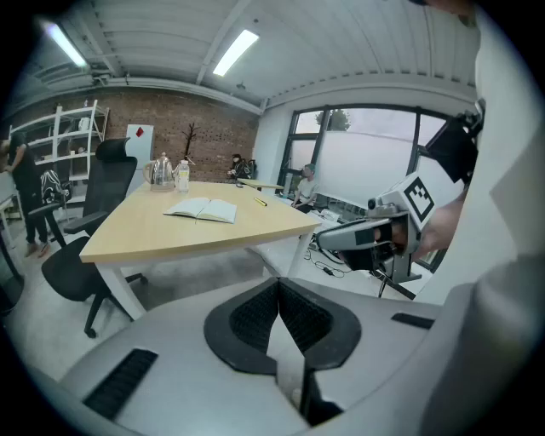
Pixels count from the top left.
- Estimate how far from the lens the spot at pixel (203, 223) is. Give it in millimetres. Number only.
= 420
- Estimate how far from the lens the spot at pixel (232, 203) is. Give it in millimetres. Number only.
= 705
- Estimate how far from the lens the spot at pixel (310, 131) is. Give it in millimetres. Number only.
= 2601
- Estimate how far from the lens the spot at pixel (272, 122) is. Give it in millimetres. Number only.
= 3049
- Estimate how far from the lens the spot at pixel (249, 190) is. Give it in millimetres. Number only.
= 1150
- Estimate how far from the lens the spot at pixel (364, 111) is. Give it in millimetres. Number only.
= 1672
